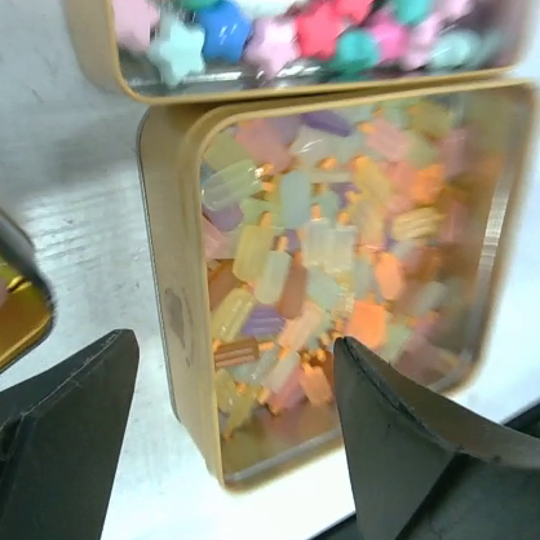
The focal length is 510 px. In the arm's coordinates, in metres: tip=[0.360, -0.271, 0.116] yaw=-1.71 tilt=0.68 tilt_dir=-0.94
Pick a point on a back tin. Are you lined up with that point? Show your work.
Back tin: pixel (311, 25)
Where the gripper would land if lowered vertically: (131, 245)
Offset right in the image ~ 0.078 m
Offset up in the image ~ 0.089 m
Image right, in the arm's axes = (cos(yaw), sin(yaw)) = (cos(-1.71), sin(-1.71)) = (-0.139, -0.990)
Image up, in the arm's axes = (-sin(yaw), cos(yaw)) = (0.990, -0.139)
Move = offset right * image right + offset up * image up = 0.078 * (-0.139, -0.990) + 0.089 * (0.990, -0.139) = (0.077, -0.090) m
Target = tip + move = (0.360, -0.271) + (0.077, -0.090) = (0.437, -0.361) m
Distance to move = sqrt(0.077**2 + (-0.090)**2) = 0.118 m
Lined up (within 0.02 m)? 0.118 >= 0.02, so no
